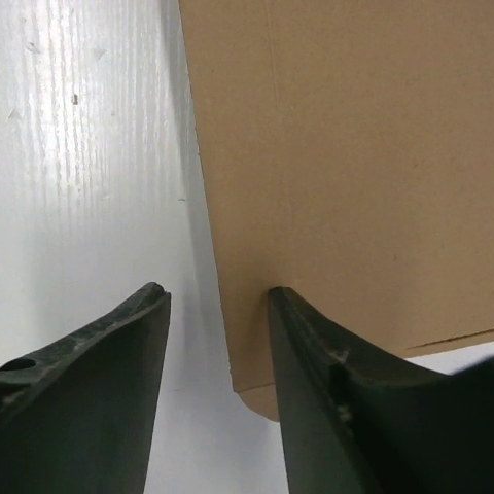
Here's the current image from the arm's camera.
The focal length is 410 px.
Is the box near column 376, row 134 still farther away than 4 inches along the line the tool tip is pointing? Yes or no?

No

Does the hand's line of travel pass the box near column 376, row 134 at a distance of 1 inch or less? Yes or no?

No

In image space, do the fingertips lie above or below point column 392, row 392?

Above

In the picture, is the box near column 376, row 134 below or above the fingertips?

Above

